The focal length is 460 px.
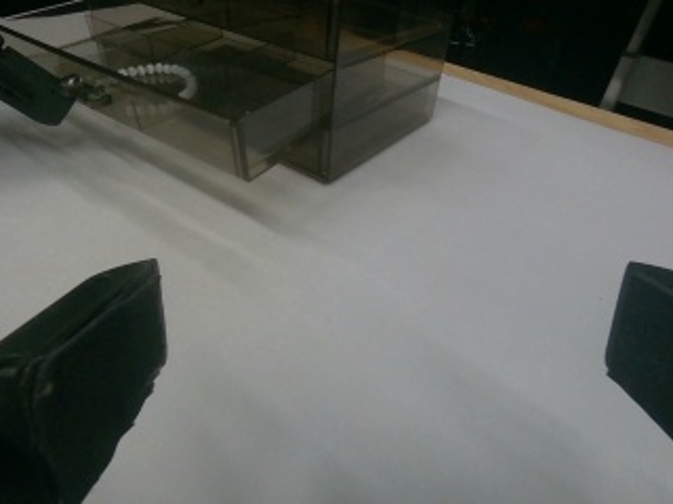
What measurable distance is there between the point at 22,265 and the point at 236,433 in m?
0.132

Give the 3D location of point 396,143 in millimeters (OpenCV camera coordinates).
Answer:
(42, -76, 319)

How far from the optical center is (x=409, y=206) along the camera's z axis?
261 mm

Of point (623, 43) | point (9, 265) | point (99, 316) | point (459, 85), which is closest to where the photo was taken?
point (99, 316)

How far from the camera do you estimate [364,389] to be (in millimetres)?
168

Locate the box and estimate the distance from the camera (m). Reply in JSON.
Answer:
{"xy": [356, 64], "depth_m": 0.244}

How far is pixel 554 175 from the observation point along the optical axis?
0.300m

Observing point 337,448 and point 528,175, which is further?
point 528,175

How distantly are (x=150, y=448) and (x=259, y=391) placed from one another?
39 millimetres

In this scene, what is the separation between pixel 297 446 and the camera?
15.0 cm

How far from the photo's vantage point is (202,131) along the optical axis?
0.685 feet

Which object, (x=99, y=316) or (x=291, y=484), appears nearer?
(x=99, y=316)

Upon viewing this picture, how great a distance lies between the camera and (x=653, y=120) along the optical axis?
1.550 m

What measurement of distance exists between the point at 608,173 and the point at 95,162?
33.1 centimetres

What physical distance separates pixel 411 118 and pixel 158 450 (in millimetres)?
259

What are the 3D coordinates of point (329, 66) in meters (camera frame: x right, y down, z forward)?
(-0.004, -0.095, 0.233)

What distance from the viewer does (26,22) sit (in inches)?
18.25

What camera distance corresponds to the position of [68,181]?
25.7 cm
